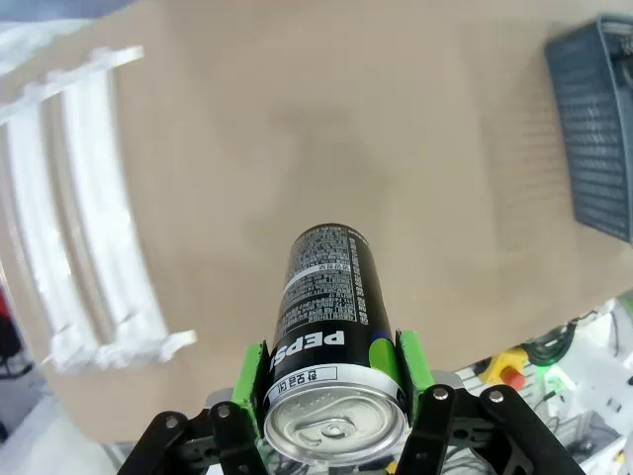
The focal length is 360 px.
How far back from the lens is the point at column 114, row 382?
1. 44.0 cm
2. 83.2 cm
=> 1.
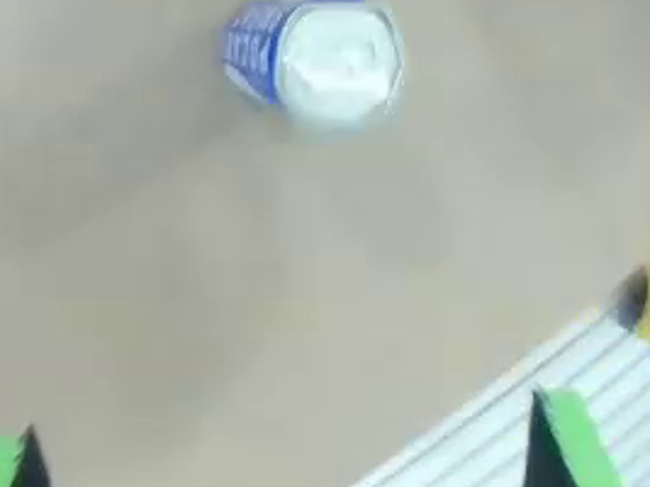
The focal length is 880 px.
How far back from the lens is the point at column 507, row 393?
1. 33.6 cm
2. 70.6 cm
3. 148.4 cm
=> 2.
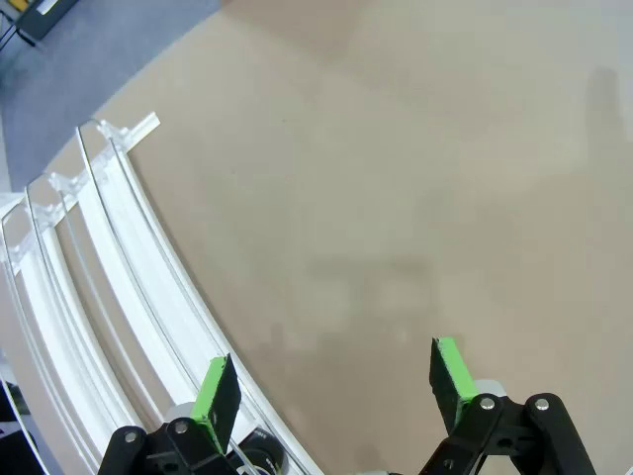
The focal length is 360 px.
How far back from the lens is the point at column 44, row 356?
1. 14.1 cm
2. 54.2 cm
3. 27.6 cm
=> 3.
